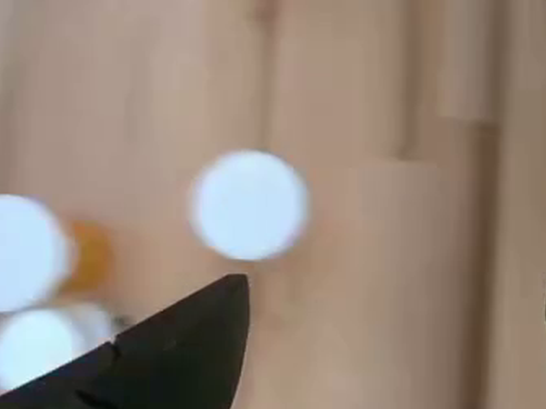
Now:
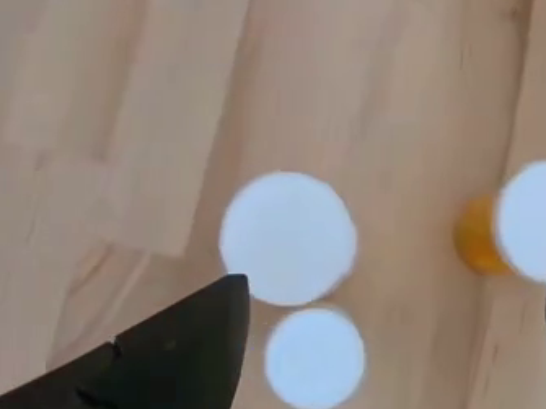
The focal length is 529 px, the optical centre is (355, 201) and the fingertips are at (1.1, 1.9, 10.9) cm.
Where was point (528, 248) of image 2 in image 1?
[227, 232]
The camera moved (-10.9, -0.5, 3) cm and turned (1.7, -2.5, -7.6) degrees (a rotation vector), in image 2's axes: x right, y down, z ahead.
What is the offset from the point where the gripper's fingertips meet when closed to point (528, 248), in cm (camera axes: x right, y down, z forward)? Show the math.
Same point in image 1: (227, 232)
Lens distortion: small
Corrected for the turn = (227, 232) rotated by (-1.7, 2.5, 7.6) degrees = (247, 232)
Disparity in x = 247 − 528 = -281 px
Pixels from centre = 247 − 355 = -108 px
Depth = (focal length × move right − pixels from centre × move ahead) ÷ disparity = (529 × (-10.9) − (-108) × 3) ÷ (-281) = (-5766.1 − (-324)) ÷ (-281) = -5442.1 ÷ (-281) = 19.4 cm
Right of the camera = (x − centre x) × depth ÷ focal length = (528 − 355) × 19.4 ÷ 529 = 6.3 cm
Down from the camera = (y − centre y) × depth ÷ focal length = (248 − 201) × 19.4 ÷ 529 = 1.7 cm
From the fingertips = (right, down, depth) − fingertips = (6.3, 1.7, 19.4) − (1.1, 1.9, 10.9) = (5.2, -0.2, 8.5) cm
Between the fingers? no
